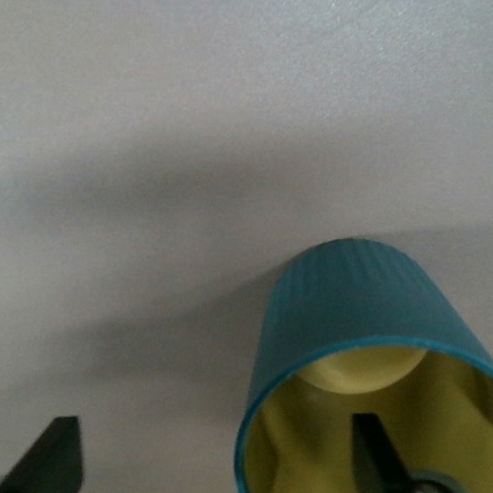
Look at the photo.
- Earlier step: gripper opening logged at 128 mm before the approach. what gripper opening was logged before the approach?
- 128 mm
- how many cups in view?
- just one
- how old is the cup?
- Can't tell its age from a photo.
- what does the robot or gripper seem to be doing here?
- Looks like it's gripping or about to grip a blue-green cup by its rim, with one finger inside the opening.
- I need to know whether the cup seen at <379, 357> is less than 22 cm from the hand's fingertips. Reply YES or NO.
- YES
